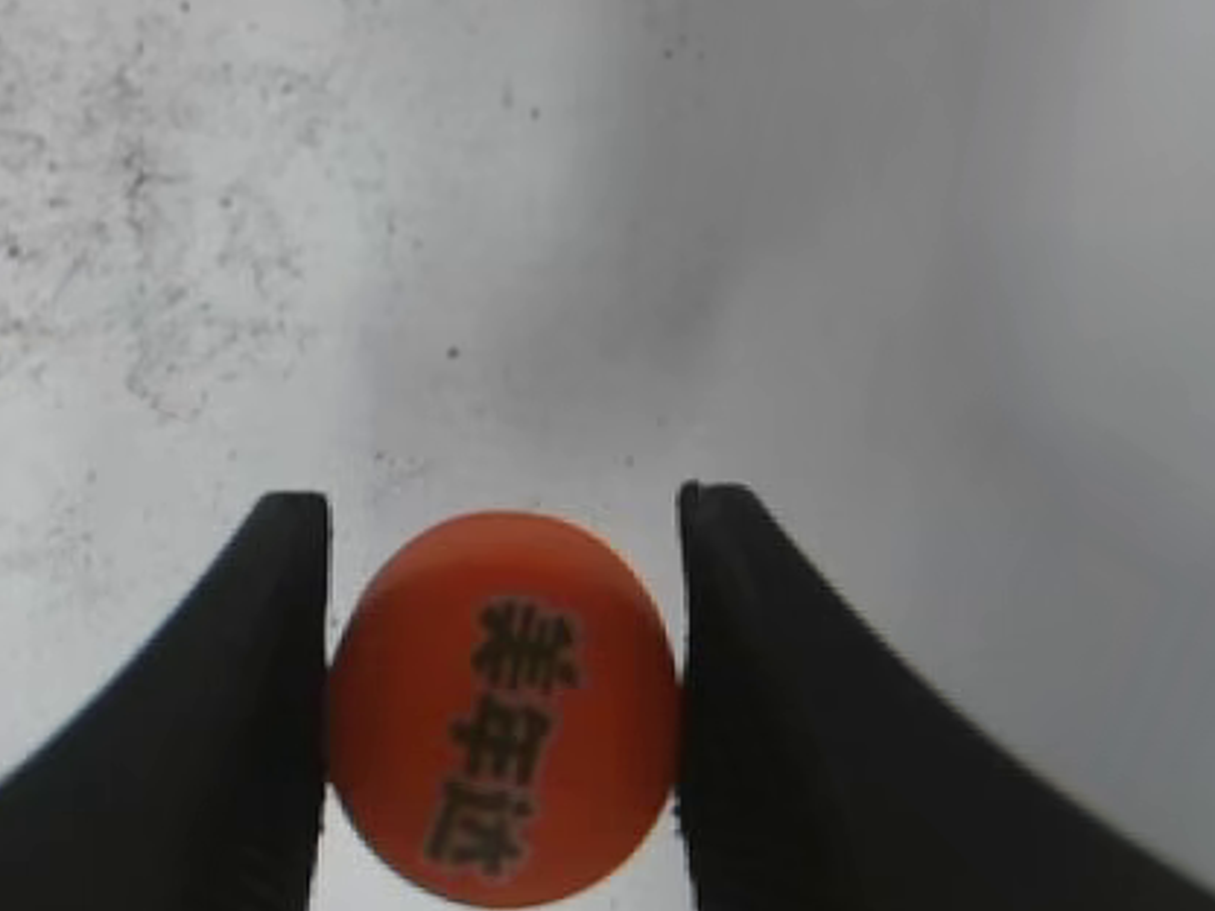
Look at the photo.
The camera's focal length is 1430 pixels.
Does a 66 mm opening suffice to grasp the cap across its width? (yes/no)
yes
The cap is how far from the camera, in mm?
104 mm
